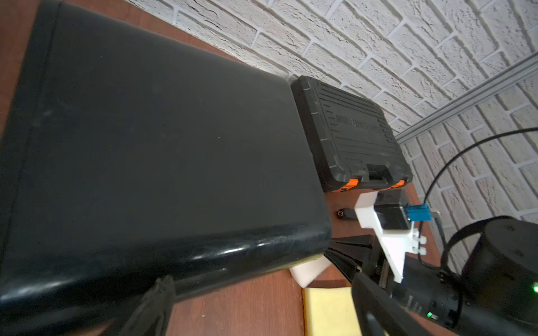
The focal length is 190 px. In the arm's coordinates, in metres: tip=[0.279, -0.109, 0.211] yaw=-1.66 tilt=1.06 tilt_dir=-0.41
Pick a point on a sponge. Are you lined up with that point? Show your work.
Sponge: at (329, 308)
Where the gripper would land, going straight down: (239, 281)
Error right in the picture ≈ 0.222 m
Error up in the picture ≈ -0.035 m
Picture right, in the arm's axes = (cos(yaw), sin(yaw)) = (cos(-1.66), sin(-1.66)) = (-0.089, -0.996)
Picture up, in the arm's axes = (-sin(yaw), cos(yaw)) = (0.996, -0.089)
Move = error right * picture right + error up * picture up = 0.222 * (-0.089, -0.996) + (-0.035) * (0.996, -0.089) = (-0.055, -0.218) m
New position = tip + move = (0.279, -0.109) + (-0.055, -0.218) = (0.224, -0.327) m
Length of the move = sqrt((-0.055)^2 + (-0.218)^2) = 0.225 m
Lined up (within 0.02 m)? 0.225 >= 0.02, so no
